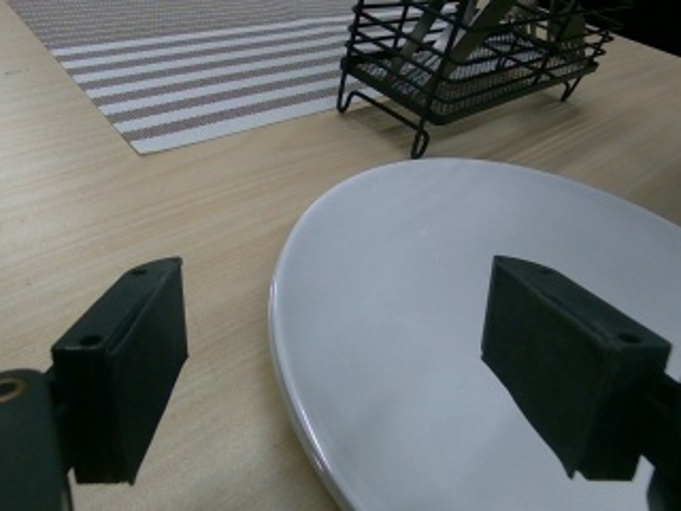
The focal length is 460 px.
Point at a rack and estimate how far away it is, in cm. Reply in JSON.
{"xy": [454, 58], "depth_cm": 24.2}
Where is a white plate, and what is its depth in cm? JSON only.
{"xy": [420, 437], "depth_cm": 14.3}
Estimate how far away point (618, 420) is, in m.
0.067
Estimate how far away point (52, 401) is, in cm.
6.1
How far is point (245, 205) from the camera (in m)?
0.220
